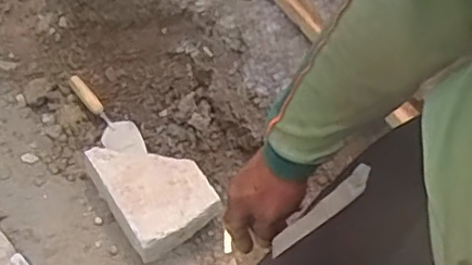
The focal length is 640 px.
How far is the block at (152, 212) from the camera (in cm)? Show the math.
Opposite edges: (93, 147), (163, 257)
Real size ≈ 28.2 cm
Size in the image = √((163 − 93)² + (257 − 147)²) = 130 px
Distance = focal length × real size ÷ size in the image = 640 × 28.2 ÷ 130 = 138.8 cm
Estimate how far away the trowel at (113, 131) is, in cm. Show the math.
Opposite edges: (70, 86), (148, 151)
Real size ≈ 23.8 cm
Size in the image = √((148 − 70)² + (151 − 86)²) = 102 px
Distance = focal length × real size ÷ size in the image = 640 × 23.8 ÷ 102 = 149.3 cm
